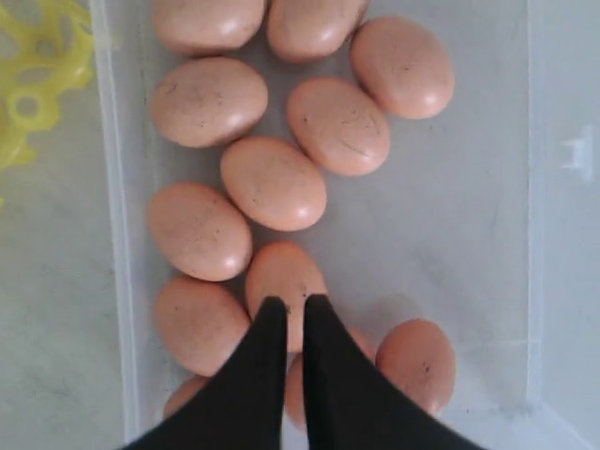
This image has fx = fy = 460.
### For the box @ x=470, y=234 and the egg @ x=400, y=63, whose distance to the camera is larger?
The box.

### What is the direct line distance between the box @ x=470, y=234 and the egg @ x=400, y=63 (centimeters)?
11.8 cm.

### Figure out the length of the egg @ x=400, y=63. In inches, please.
2.2 in.

